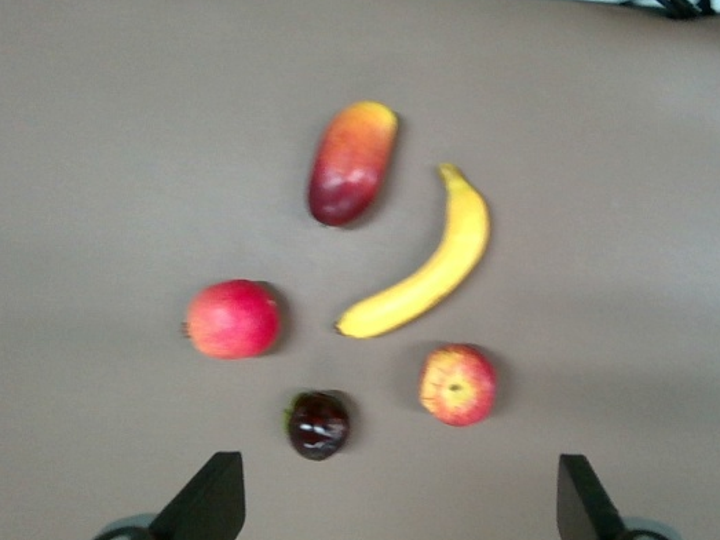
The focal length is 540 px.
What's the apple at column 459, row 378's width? about 6.6 cm
